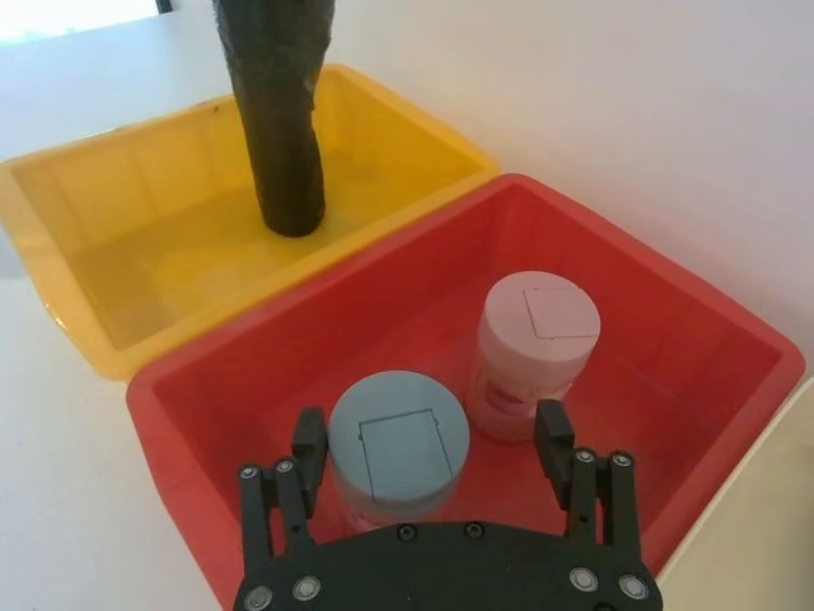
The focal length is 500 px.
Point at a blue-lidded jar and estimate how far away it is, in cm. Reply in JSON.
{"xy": [398, 441], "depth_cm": 16.5}
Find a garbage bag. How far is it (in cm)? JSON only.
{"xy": [279, 115], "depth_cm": 27.2}
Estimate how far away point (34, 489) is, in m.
0.23
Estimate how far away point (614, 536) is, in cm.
12.2
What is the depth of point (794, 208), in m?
0.25
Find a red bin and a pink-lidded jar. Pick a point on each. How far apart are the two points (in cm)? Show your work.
Red bin: at (714, 383), depth ~ 24.7 cm
Pink-lidded jar: at (534, 336), depth ~ 19.9 cm
Offset in the image plane ~ 10.5 cm
Depth offset = 24.7 - 19.9 = 4.8 cm
Total distance = sqrt(offset in the image plane**2 + depth offset**2) = sqrt(10.5**2 + 4.8**2) = 11.5 cm
